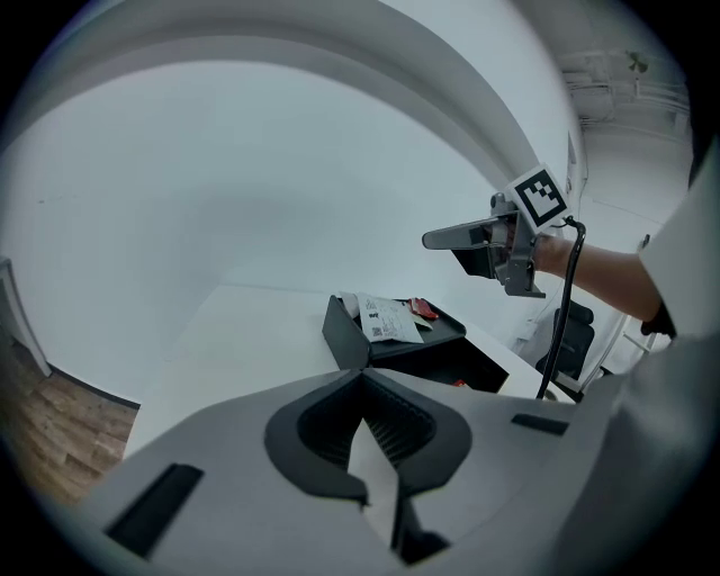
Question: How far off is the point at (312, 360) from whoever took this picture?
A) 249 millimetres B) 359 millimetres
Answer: A) 249 millimetres

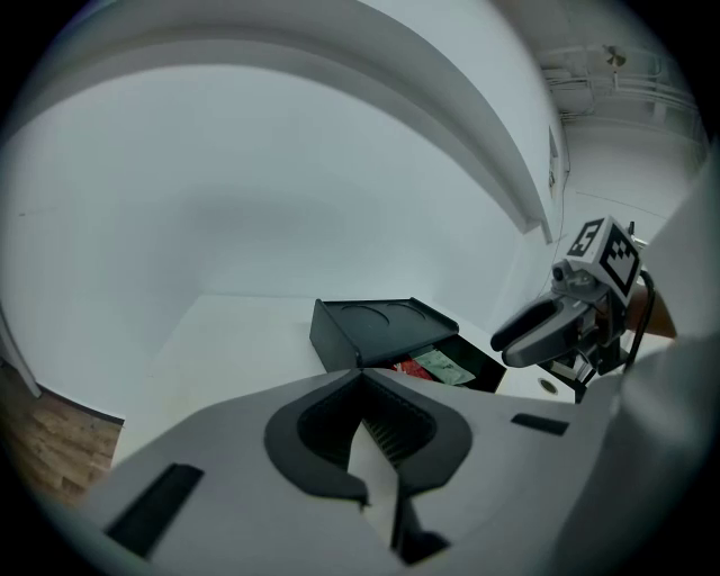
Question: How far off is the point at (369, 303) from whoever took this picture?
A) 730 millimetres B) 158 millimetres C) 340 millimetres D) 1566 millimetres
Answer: C) 340 millimetres

